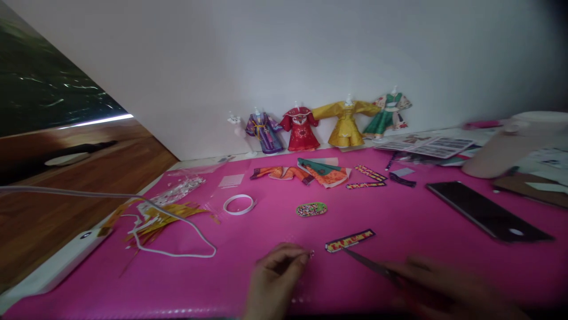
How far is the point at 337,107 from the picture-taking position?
506 mm

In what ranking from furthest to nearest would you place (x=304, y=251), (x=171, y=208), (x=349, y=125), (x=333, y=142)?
1. (x=333, y=142)
2. (x=349, y=125)
3. (x=171, y=208)
4. (x=304, y=251)

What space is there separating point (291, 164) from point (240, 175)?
20.6cm

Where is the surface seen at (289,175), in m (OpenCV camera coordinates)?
(0.001, 0.061, 0.479)

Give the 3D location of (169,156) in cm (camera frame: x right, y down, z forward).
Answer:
(-59.8, -3.4, 69.2)

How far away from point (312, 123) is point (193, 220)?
59.1 cm

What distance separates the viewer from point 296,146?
62.3cm

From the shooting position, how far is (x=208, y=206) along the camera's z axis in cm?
41.4

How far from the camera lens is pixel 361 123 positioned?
599 mm

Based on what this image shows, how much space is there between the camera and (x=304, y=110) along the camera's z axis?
20.48 inches

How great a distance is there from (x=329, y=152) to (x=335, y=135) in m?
0.10

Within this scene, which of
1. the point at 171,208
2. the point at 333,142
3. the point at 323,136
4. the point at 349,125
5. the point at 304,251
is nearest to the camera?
the point at 304,251

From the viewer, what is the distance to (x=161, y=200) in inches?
18.46

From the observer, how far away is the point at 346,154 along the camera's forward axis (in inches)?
21.76

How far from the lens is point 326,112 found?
20.90 inches

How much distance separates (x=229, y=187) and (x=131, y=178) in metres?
0.42

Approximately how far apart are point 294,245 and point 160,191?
577 millimetres

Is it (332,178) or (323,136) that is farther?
(323,136)

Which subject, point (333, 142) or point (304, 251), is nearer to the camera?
point (304, 251)

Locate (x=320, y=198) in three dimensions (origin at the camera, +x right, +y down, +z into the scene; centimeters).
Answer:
(8.6, 13.0, 38.0)

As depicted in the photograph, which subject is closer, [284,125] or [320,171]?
[320,171]

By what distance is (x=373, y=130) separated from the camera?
0.61 m

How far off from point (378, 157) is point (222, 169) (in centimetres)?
62.0
